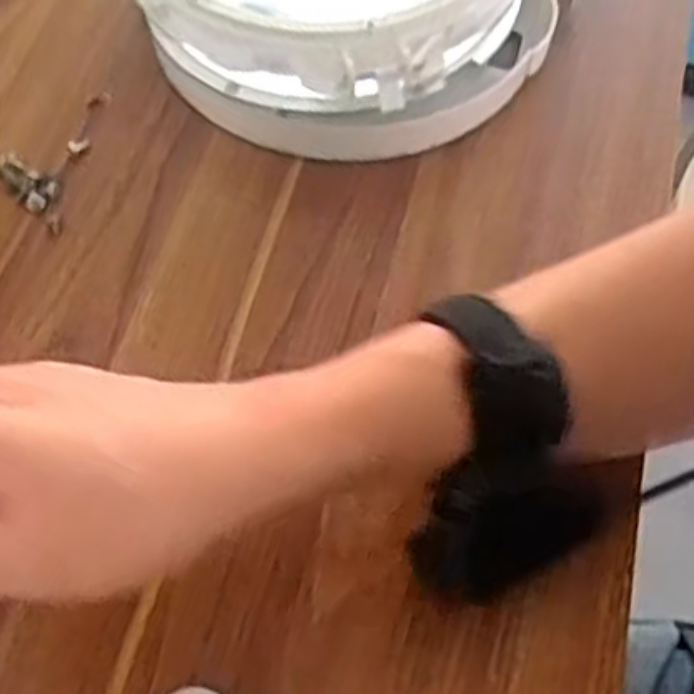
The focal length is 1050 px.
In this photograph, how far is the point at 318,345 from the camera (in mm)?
469

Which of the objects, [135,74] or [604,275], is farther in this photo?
[135,74]

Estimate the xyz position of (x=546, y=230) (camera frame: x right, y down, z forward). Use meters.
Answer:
(0.102, -0.060, 0.535)

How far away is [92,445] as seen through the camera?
1.006 feet

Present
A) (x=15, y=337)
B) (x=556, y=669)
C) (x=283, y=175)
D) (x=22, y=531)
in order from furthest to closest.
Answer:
(x=283, y=175)
(x=15, y=337)
(x=556, y=669)
(x=22, y=531)

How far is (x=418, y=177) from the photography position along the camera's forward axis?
0.509 m

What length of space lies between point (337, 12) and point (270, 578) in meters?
0.341

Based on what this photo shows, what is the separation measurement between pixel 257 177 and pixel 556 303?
18.5cm

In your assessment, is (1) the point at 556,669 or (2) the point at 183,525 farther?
(1) the point at 556,669

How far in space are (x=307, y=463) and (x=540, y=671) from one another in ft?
0.442

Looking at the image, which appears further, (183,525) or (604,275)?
(604,275)

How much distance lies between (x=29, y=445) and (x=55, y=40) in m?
0.321

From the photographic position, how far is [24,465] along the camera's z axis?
0.302 meters

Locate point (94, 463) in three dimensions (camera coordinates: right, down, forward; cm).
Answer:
(-7.3, 3.4, 30.3)

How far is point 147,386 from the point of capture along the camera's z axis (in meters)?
0.342

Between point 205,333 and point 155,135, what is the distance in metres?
0.121

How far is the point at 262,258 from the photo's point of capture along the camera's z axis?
18.88 inches

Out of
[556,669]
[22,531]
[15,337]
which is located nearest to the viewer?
[22,531]

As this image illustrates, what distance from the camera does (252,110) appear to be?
1.624 feet

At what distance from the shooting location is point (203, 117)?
1.729ft

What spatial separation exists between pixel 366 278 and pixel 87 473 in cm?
21.1

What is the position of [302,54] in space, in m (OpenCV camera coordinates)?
(-0.021, -0.136, 0.482)

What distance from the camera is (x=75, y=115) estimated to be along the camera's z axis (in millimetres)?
524
